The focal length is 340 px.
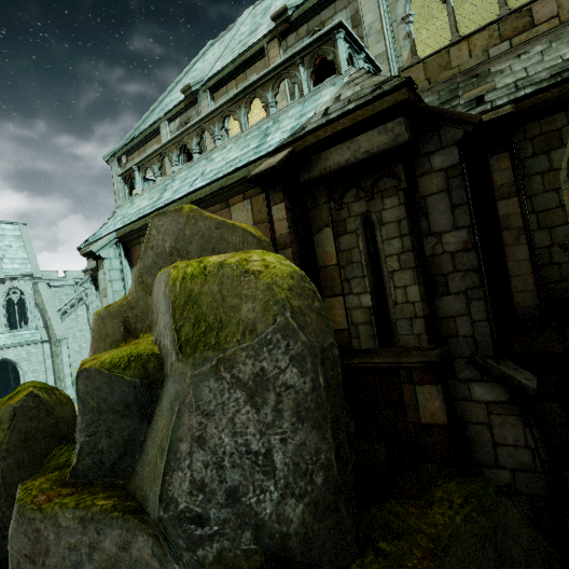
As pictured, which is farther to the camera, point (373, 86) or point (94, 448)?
point (373, 86)

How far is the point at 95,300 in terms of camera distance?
1675 centimetres

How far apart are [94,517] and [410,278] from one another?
208 inches

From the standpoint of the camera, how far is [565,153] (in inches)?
246

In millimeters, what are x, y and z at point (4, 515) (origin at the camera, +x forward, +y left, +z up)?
(5343, 4437, -3664)

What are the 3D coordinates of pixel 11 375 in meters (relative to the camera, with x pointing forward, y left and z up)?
(39.19, 31.65, -10.54)

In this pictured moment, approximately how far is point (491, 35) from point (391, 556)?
9.89m

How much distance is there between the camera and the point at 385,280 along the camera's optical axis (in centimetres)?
611

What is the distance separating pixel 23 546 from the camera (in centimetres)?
340

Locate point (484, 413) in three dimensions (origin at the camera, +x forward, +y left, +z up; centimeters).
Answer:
(558, -320, -207)

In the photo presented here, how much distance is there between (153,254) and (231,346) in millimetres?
3103

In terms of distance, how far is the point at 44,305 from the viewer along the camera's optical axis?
108 feet

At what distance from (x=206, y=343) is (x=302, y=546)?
2.11 meters

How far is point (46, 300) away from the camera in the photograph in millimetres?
33219

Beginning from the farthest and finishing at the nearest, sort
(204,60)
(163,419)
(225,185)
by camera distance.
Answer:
(204,60) → (225,185) → (163,419)

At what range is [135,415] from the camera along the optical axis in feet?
12.4

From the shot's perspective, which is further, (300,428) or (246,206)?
(246,206)

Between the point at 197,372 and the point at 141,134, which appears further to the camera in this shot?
the point at 141,134

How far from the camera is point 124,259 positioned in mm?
10777

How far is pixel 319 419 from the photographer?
129 inches

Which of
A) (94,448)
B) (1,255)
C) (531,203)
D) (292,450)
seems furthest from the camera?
(1,255)

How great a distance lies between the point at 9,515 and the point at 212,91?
1338cm

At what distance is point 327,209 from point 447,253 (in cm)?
228
